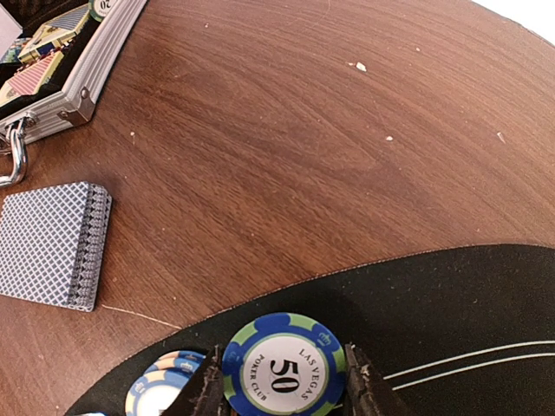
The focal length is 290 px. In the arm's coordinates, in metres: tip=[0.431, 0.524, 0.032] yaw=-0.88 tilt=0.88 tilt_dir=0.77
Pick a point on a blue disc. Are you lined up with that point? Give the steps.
Blue disc: pixel (284, 361)
Going straight down, the gripper lands at: (286, 363)
Error right in the image ≈ 0.000 m
Error up in the image ≈ 0.001 m
Image right, in the arm's axes = (cos(yaw), sin(yaw)) = (cos(-0.88), sin(-0.88)) = (0.637, -0.771)
Image up, in the arm's axes = (-sin(yaw), cos(yaw)) = (0.771, 0.637)
Move = error right × image right + error up × image up = 0.000 × (0.637, -0.771) + 0.001 × (0.771, 0.637) = (0.001, 0.001) m
Goal = tip + move = (0.431, 0.524) + (0.001, 0.001) = (0.432, 0.525) m
Distance to move = √(0.001² + 0.001²) = 0.001 m
Lined up (within 0.02 m)? 0.001 < 0.02, so yes
